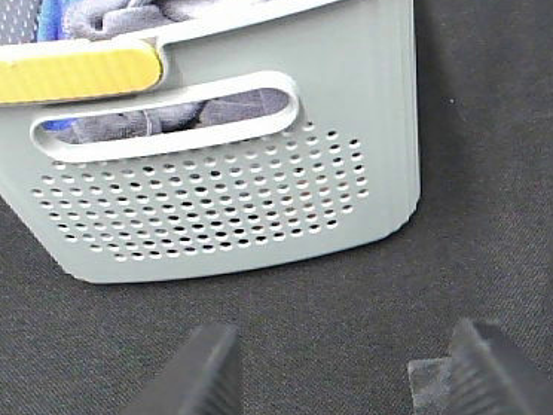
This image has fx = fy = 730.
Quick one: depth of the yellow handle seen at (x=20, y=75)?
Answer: 299 millimeters
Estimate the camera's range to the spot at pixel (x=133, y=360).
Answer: 424 millimeters
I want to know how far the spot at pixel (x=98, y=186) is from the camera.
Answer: 377 millimeters
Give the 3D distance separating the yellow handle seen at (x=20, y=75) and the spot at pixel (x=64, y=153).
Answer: 61 millimeters
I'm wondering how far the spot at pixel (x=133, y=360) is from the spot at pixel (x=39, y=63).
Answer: 192 millimeters
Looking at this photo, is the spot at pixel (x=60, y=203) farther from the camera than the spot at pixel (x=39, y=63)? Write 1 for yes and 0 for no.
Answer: 1
